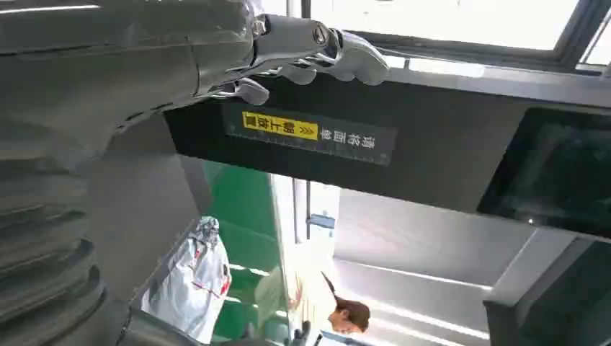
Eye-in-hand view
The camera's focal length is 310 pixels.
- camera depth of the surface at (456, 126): 29 cm
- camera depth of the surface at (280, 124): 34 cm
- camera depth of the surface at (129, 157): 35 cm
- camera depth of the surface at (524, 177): 30 cm
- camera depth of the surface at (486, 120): 28 cm
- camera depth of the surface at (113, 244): 35 cm
